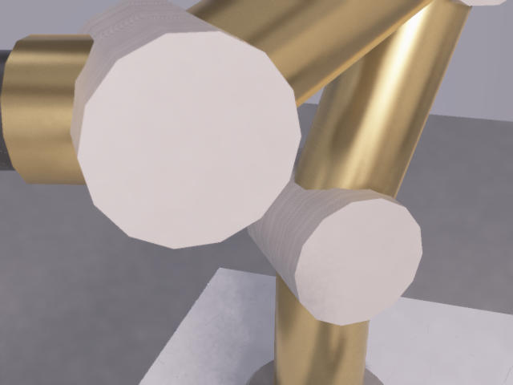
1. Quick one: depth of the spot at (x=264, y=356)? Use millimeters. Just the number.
668
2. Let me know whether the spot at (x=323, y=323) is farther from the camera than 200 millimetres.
Yep
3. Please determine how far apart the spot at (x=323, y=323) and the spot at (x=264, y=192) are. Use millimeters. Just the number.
215
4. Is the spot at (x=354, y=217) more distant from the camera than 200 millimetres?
Yep
